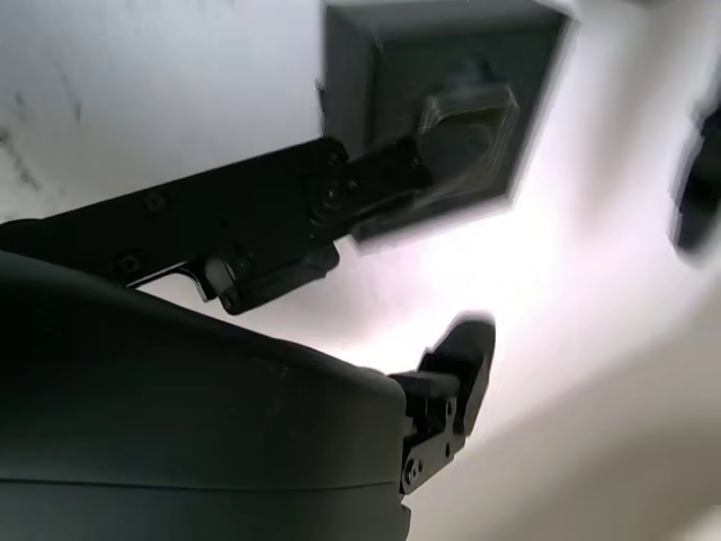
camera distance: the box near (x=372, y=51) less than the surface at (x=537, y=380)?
Yep
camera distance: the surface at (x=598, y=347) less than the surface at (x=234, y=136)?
Nope
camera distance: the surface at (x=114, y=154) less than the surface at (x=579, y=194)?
Yep
